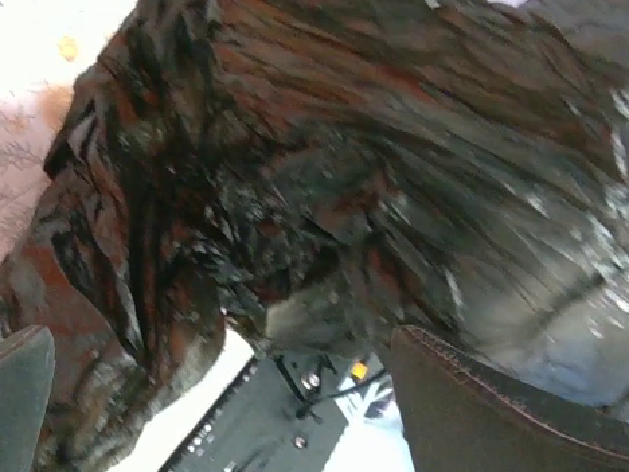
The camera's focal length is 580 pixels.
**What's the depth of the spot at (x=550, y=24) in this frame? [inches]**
8.5

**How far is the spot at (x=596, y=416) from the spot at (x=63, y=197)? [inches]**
10.5

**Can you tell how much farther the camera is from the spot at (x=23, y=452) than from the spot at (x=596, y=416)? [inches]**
0.9

